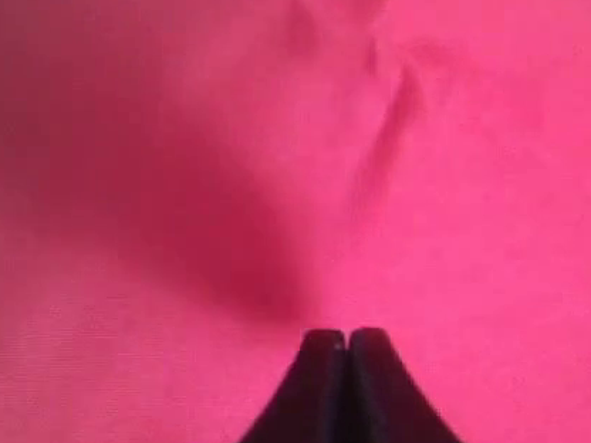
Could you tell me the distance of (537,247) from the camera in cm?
14.0

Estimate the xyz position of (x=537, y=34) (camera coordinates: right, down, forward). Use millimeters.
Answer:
(49, -38, 139)

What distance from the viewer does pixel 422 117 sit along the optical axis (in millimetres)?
142

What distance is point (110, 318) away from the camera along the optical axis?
15.5 cm

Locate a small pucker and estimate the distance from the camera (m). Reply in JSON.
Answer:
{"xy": [388, 87], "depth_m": 0.143}

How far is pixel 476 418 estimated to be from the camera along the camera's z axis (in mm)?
144

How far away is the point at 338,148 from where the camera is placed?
0.145 meters

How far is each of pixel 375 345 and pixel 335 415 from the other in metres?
0.020

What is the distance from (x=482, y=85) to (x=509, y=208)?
0.026 metres

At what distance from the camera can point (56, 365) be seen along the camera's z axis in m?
0.157

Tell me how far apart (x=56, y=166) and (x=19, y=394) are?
0.050 m

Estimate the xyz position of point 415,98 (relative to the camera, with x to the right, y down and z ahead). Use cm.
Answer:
(2.5, -2.5, 14.2)

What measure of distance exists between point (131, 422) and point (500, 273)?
85mm

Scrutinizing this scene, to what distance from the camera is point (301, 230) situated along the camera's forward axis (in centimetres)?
14.7

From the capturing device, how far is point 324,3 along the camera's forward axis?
0.144 metres
